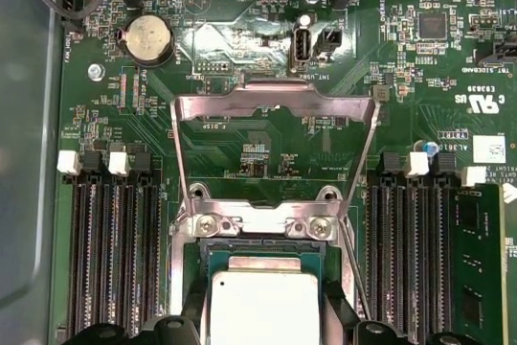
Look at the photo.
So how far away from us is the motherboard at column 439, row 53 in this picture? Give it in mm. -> About 162 mm from the camera.
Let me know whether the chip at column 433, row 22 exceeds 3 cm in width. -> No
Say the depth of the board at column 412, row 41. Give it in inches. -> Around 6.4 in.
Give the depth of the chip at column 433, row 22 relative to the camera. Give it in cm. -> The camera is 16.3 cm from the chip at column 433, row 22.
